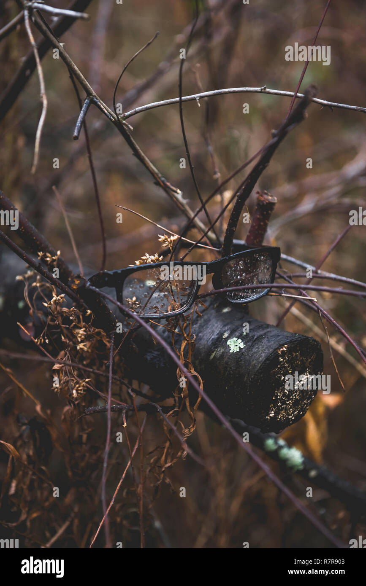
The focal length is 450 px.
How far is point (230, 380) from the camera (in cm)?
31.7
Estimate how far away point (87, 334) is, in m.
0.340
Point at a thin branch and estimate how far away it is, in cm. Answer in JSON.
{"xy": [123, 130], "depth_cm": 33.0}
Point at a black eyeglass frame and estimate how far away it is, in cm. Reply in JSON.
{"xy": [210, 269], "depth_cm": 31.6}
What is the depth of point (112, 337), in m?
0.327
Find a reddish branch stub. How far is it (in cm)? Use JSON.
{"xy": [260, 219], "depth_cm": 36.5}
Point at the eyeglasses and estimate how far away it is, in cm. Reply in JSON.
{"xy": [189, 279], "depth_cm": 32.1}
